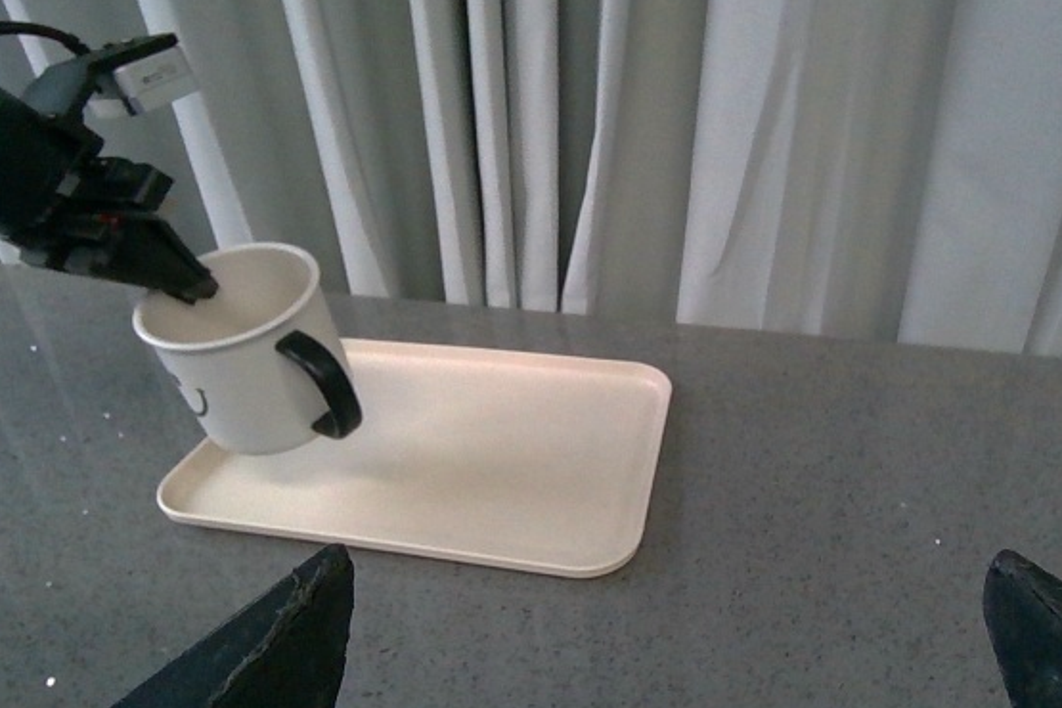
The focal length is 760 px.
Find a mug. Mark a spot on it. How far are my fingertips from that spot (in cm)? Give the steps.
Where the fingertips would meet: at (667, 570), depth ≈ 10.0 cm
Mug: at (255, 360), depth ≈ 40.0 cm
Ahead = object depth - fingertip depth = 40.0 - 10.0 = 30.0 cm
Right of the fingertips ≈ -19.3 cm
Down from the fingertips ≈ -4.3 cm
Total distance = √(ahead² + right² + down²) = √(30.0² + (-19.3)² + (-4.3)²) = 35.9 cm
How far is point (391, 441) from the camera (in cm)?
53.7
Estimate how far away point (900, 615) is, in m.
0.40
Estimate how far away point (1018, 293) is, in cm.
59.1
